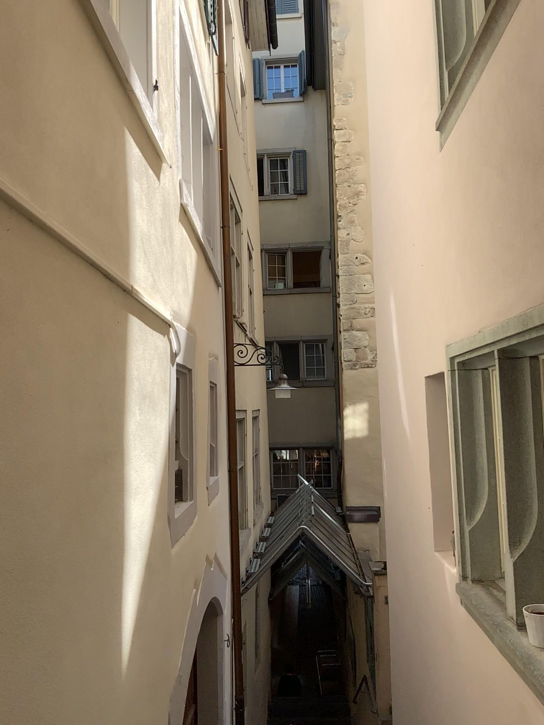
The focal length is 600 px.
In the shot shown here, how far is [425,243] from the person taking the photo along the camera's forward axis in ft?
13.2

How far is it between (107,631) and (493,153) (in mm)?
2487

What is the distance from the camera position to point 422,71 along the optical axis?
13.0ft

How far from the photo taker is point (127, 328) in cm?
271

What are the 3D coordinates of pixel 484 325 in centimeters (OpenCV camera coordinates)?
(97, -16, 277)

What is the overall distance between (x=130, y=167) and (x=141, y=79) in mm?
717

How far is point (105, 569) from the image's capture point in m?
2.29

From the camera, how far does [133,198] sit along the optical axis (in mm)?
2844

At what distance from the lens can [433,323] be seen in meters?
3.86

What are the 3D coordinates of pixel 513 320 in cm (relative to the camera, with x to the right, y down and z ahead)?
(95, -16, 240)

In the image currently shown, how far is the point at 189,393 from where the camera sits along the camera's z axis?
456cm

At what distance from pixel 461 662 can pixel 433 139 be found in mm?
3008

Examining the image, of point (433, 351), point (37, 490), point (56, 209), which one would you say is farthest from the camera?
point (433, 351)

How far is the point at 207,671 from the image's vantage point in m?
4.43

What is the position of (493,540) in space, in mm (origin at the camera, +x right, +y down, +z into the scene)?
(1043, 857, 2867)

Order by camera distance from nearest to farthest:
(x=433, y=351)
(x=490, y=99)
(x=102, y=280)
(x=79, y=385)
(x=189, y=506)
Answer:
(x=79, y=385)
(x=102, y=280)
(x=490, y=99)
(x=433, y=351)
(x=189, y=506)

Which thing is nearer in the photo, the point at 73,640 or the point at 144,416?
the point at 73,640

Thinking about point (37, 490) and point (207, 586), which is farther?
point (207, 586)

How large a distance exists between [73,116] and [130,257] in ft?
2.46

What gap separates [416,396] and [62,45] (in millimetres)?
3494

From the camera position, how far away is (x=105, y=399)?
2314 mm

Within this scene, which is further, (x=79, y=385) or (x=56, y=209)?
(x=79, y=385)

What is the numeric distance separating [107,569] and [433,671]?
2390 mm
